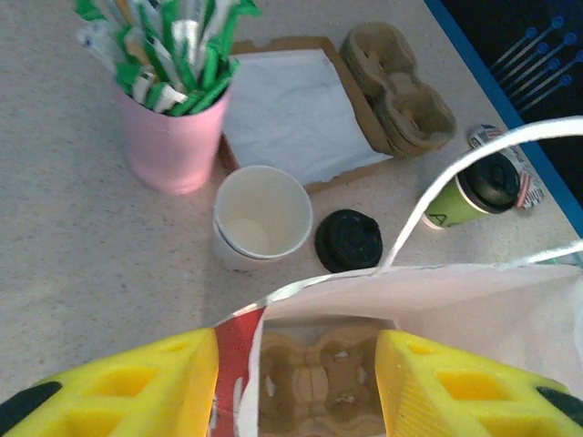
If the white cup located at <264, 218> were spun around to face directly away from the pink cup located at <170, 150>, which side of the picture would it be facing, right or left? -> right
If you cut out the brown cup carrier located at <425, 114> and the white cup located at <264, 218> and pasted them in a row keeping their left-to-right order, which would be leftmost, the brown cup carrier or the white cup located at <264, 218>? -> the white cup
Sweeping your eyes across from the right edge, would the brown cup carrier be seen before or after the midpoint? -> before
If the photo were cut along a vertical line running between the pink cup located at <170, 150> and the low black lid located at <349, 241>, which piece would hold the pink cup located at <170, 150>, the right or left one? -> left
